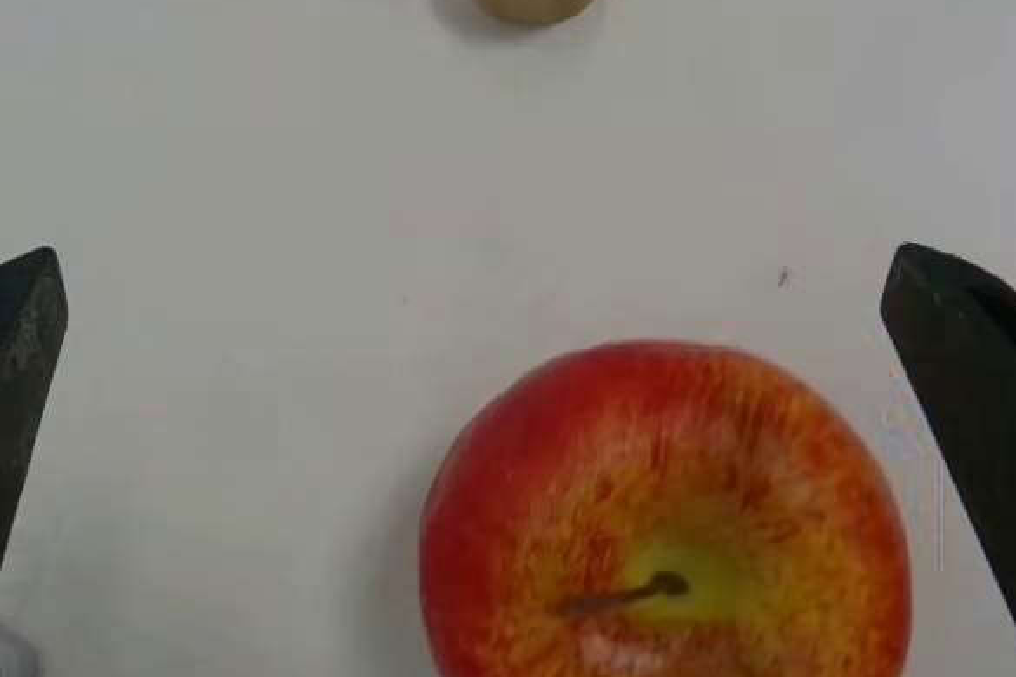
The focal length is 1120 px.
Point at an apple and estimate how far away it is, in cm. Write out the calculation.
Pixel: (662, 538)
Edge pixels: (421, 578), (909, 578)
Span in the image = 909 - 421 = 488 px
True span: about 7.2 cm
Depth = focal length * true span / span in the image = 1120 * 7.2 / 488 = 16.5 cm
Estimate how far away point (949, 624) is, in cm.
21.3
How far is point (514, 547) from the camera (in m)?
0.166
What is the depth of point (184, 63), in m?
0.270
